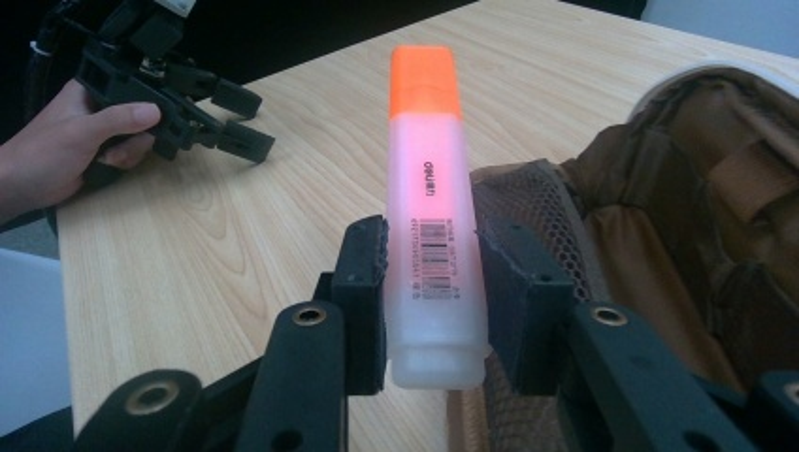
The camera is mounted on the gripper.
Measured across, the highlighter pen comes to 2.4cm.
Seen from the camera, the highlighter pen lies at a depth of 9.3cm.
